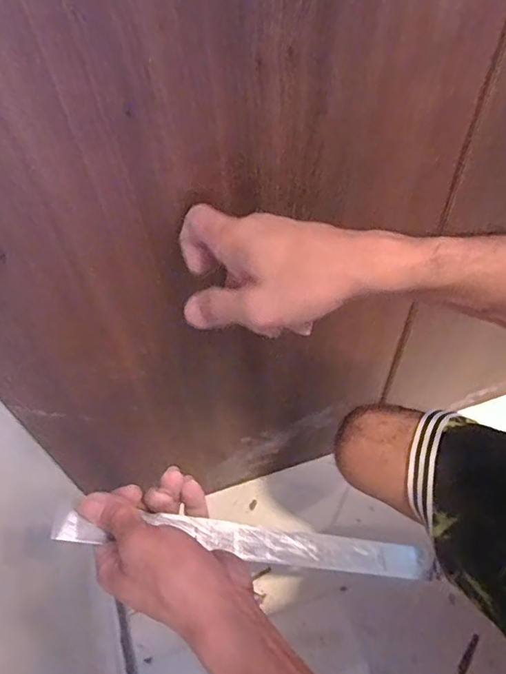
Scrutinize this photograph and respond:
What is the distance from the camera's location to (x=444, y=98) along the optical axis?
15.40 inches

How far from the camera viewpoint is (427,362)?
2.948ft

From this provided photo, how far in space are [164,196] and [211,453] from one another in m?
0.465

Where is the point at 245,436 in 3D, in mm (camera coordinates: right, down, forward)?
(-10, 142, 756)

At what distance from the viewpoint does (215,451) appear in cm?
76.0

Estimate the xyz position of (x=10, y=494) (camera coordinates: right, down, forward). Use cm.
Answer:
(-21.7, 14.1, 47.4)

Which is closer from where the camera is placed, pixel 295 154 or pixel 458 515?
pixel 295 154

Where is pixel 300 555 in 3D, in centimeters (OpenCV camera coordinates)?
(3.9, 17.9, 43.4)

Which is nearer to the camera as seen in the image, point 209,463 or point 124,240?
point 124,240

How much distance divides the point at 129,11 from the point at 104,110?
0.188 ft

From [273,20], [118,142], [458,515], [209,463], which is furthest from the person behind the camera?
[209,463]

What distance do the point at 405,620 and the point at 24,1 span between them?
2.727 feet

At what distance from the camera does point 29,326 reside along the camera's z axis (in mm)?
441

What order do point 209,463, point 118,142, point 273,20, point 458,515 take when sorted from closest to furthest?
point 273,20 → point 118,142 → point 458,515 → point 209,463

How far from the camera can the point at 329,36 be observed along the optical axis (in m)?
0.323

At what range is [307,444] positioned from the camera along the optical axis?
0.830 m

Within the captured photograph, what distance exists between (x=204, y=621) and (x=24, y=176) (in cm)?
29.4

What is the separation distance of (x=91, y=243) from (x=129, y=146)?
8.3 centimetres

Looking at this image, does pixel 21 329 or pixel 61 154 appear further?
pixel 21 329

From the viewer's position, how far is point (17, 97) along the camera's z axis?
11.55 inches

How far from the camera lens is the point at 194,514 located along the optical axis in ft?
1.376

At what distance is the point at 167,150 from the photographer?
1.150ft

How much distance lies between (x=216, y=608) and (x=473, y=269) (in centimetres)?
25.9
